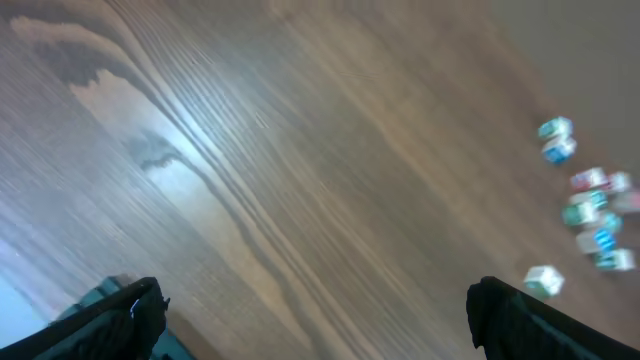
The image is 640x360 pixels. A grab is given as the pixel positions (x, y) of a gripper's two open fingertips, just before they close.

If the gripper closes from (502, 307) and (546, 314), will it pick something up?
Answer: No

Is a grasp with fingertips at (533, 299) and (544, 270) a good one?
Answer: Yes

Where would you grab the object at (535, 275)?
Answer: [[523, 290], [538, 259]]

